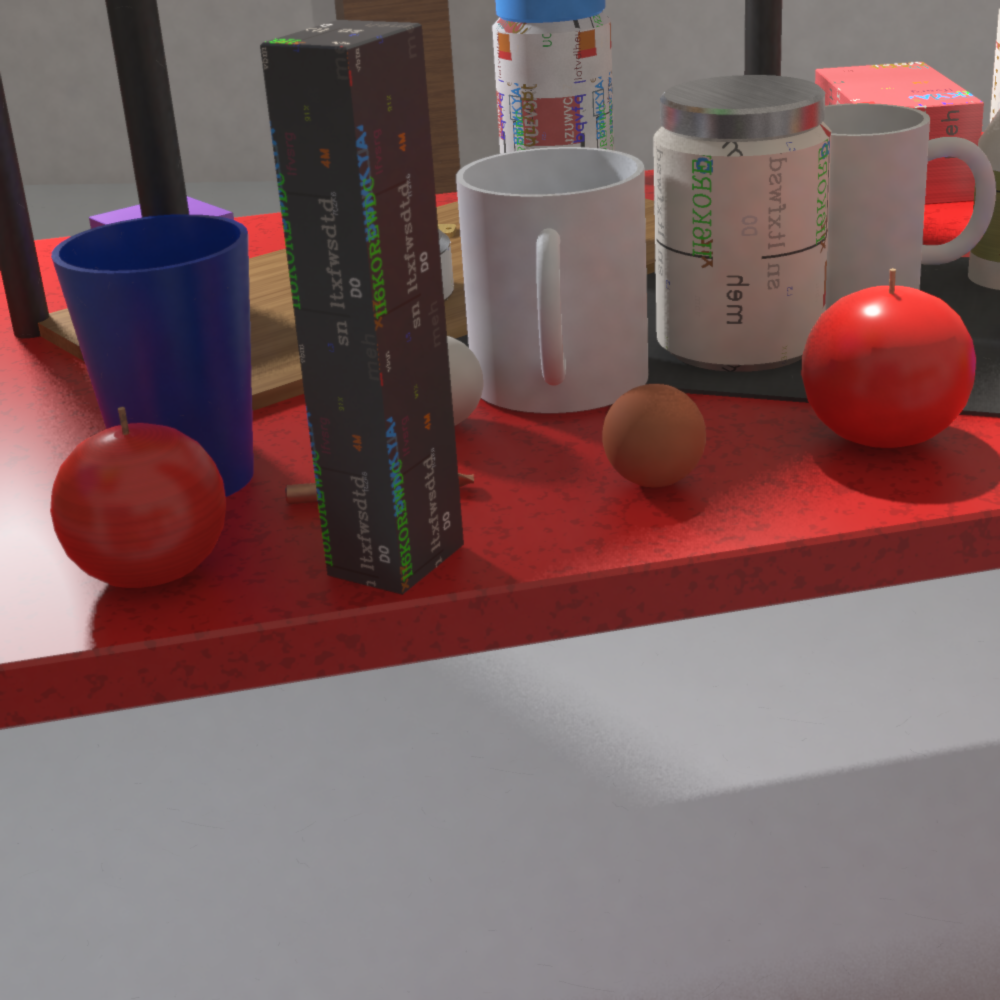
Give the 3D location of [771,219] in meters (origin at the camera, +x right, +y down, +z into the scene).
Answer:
(0.124, -0.129, 0.709)

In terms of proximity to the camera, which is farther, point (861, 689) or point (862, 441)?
point (861, 689)

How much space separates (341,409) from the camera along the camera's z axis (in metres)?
0.555

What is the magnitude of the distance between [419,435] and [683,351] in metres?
0.225

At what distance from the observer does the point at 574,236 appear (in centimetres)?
68.1

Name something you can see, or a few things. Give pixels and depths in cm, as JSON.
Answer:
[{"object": "box", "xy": [367, 294], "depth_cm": 52.6}, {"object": "ball", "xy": [654, 435], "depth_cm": 62.1}]

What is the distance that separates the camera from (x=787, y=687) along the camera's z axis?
5.621ft

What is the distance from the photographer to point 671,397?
62.8 cm

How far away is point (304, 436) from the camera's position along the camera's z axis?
0.717 meters

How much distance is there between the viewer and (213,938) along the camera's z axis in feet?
4.621

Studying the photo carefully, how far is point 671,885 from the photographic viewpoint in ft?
4.707

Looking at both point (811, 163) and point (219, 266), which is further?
point (811, 163)

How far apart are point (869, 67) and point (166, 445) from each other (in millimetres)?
681

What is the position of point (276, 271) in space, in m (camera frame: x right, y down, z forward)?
(-0.132, -0.135, 0.918)

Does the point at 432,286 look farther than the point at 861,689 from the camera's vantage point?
No

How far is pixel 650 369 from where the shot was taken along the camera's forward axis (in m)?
0.758

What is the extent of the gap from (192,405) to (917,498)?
297 mm

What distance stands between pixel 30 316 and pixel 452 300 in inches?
9.21
